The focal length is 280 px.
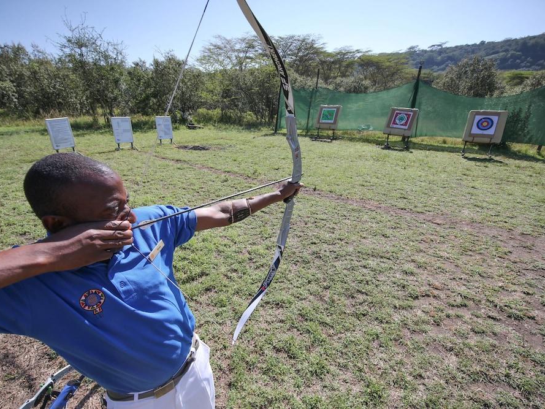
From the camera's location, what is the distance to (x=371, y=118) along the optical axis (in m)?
12.4

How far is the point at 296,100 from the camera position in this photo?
542 inches

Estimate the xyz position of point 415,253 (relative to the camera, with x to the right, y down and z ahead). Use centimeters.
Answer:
(173, 59, 343)

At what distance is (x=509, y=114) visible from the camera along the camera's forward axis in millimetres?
9578

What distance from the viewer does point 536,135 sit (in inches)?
361

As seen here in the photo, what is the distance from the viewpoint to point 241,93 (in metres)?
17.3

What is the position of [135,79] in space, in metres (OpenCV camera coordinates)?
(-7.65, -6.98, 15.28)

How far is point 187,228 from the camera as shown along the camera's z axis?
50.1 inches

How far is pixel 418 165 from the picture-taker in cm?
750

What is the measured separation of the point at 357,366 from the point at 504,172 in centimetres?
745

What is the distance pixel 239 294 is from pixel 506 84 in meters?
38.3

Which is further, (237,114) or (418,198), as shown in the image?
(237,114)

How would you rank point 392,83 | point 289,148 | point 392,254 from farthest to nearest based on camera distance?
point 392,83, point 289,148, point 392,254

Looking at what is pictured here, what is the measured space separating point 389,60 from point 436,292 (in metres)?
42.0

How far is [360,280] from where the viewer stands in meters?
2.88

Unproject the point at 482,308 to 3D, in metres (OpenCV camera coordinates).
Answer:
(1.90, 0.94, 2.60)

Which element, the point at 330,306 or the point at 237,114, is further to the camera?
the point at 237,114

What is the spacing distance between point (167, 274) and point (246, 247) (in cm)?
235

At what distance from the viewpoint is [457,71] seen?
24586 mm

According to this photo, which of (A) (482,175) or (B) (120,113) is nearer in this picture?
(A) (482,175)

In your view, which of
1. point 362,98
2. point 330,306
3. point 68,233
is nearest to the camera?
point 68,233

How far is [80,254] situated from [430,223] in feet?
14.8

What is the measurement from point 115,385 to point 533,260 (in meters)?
4.34
